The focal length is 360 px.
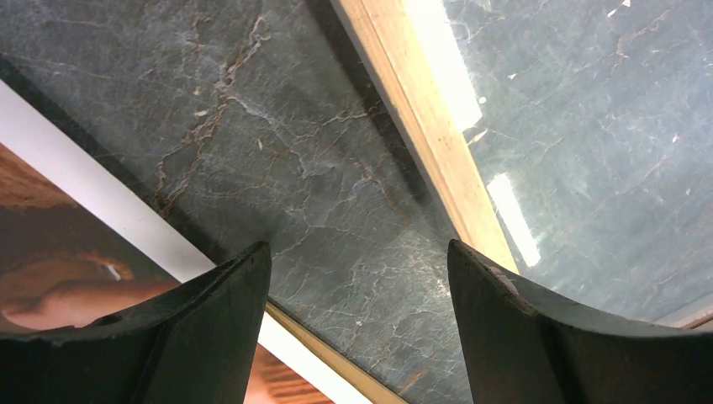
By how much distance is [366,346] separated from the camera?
198mm

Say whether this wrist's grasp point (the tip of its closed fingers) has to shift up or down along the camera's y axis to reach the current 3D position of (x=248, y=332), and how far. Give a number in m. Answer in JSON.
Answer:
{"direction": "down", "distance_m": 0.024}

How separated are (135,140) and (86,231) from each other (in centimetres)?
3.9

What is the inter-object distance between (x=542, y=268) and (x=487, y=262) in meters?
0.100

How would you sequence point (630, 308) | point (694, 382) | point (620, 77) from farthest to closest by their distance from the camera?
point (630, 308) → point (620, 77) → point (694, 382)

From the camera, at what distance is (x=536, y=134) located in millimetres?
152

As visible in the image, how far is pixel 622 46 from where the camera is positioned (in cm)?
14.0

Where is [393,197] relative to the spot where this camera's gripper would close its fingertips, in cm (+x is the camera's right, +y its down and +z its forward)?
(1.5, -2.1, 0.4)

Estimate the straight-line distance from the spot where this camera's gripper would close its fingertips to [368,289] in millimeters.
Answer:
37

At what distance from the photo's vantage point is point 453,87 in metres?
0.135

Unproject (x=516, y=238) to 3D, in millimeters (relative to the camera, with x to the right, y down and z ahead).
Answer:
(76, 18, 179)

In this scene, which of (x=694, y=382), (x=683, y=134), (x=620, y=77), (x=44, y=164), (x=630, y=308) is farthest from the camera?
(x=630, y=308)

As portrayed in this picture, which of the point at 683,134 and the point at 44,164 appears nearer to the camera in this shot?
the point at 44,164

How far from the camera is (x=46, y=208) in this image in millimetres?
123

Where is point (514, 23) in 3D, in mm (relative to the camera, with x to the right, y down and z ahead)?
(54, -63, 127)

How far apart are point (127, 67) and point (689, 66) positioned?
21.3 cm

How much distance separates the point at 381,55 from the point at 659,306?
0.820ft

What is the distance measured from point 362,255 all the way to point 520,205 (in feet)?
0.254

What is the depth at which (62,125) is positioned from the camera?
116 mm

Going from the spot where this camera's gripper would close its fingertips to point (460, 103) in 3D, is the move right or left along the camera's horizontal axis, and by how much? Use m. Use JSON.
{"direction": "right", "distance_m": 0.039}

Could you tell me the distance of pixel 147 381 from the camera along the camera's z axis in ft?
0.207

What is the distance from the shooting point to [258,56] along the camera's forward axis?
0.117m

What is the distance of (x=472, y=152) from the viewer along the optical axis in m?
0.150

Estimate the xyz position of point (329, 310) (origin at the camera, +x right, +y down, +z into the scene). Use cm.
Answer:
(-1.6, 5.3, 17.9)

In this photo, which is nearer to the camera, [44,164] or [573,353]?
[573,353]

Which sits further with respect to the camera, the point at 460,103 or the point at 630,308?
the point at 630,308

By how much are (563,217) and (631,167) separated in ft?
0.125
